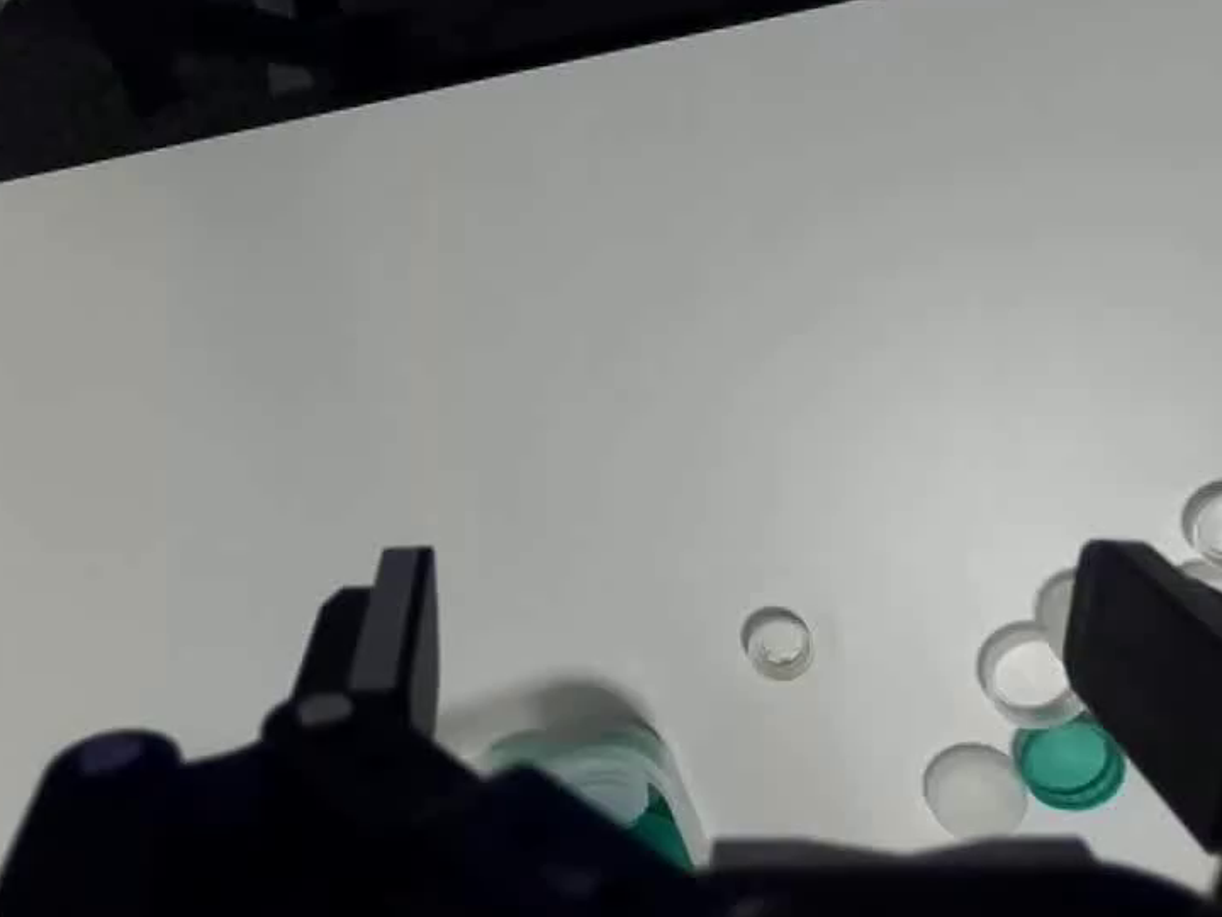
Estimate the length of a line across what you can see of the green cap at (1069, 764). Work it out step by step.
True size ≈ 4.0 cm
Edges: (1059, 723), (1082, 810)
Size in the image = sqrt((1082 - 1059)^2 + (810 - 723)^2) = 90 px
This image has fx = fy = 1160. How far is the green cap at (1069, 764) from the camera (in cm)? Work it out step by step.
Depth = focal length * true size / size in the image = 1160 * 4.0 / 90 = 51.6 cm
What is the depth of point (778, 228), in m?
0.454
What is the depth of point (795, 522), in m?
0.482
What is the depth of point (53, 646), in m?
0.553
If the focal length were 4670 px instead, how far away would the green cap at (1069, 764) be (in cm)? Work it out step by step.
Depth = focal length * true size / size in the image = 4670 * 4.0 / 90 = 207.6 cm
